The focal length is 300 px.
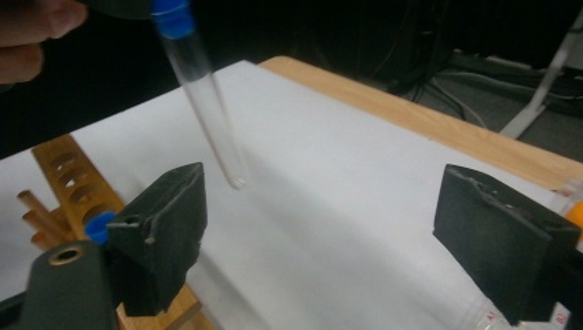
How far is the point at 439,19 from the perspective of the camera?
4.783 ft

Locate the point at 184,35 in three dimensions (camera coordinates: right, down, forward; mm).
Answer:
(-42, -51, 118)

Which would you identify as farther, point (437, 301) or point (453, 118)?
point (453, 118)

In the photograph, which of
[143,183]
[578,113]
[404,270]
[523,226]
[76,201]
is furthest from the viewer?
[578,113]

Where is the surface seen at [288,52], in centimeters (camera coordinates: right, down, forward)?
(-1.5, -59.4, 159.1)

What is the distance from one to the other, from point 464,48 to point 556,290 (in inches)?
91.10

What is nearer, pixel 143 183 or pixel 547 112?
pixel 143 183

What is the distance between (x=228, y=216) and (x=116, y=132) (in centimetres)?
26.1

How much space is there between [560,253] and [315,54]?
1635mm

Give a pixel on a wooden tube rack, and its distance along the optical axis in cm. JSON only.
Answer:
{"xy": [65, 165], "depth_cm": 25.7}

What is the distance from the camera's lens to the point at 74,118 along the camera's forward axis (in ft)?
2.410

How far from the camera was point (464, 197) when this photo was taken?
3.26 inches

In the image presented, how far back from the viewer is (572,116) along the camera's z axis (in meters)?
1.413

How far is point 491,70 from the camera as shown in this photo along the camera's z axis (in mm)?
1785

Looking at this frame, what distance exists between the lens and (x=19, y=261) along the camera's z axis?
0.948ft

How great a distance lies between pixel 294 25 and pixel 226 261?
1.509 m

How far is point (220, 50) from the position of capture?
3.811 feet

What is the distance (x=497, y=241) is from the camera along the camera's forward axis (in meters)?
0.072
